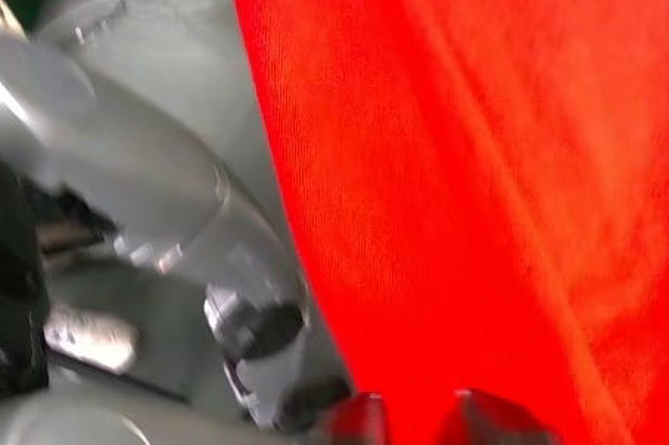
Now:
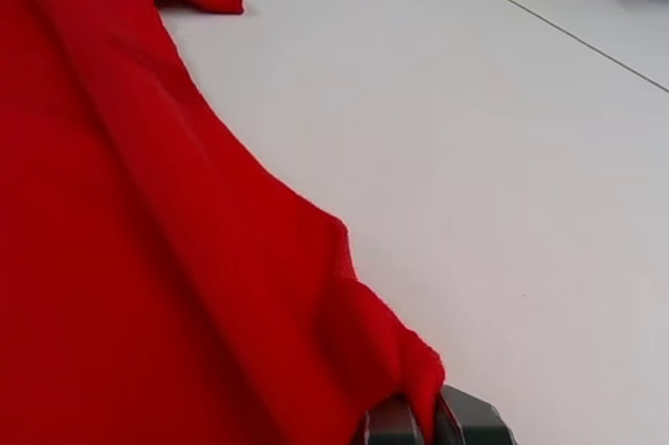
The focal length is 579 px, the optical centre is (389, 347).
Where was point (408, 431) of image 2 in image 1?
on the gripper
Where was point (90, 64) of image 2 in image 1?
out of view
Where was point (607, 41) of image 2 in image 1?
out of view
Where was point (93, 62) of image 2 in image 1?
out of view
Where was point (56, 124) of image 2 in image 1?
out of view
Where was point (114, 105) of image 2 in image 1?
out of view
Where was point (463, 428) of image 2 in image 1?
on the gripper
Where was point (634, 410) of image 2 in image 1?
out of view
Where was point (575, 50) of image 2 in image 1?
out of view
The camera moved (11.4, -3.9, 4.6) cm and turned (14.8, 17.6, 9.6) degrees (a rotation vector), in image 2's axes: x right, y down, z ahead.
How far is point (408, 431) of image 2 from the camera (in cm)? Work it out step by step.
Match in image 1: it moves with the camera, so can't triangulate
Depth ~ 7.5 cm
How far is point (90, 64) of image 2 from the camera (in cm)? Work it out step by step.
Match in image 1: out of view, so can't triangulate
Depth ~ 20.9 cm
